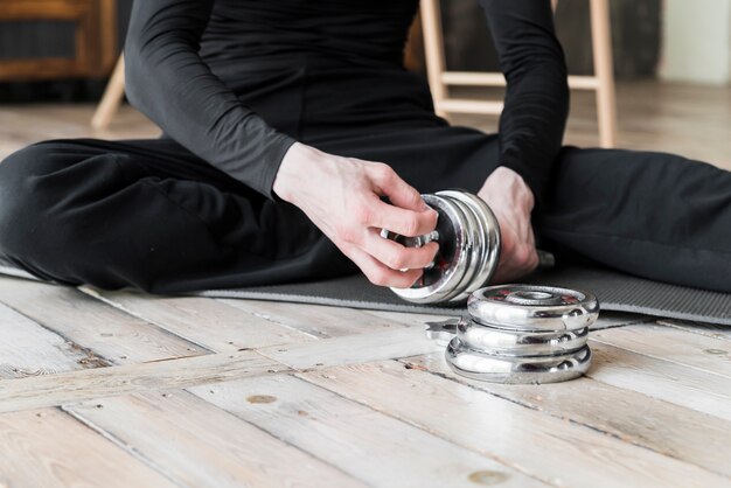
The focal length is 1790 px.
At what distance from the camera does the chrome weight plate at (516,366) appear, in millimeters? 1855 mm
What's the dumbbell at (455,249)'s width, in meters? 0.134 m
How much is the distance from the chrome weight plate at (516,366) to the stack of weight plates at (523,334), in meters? 0.034 m
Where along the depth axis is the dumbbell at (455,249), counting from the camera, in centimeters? 204.8 cm
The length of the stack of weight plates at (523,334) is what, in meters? 0.154 m
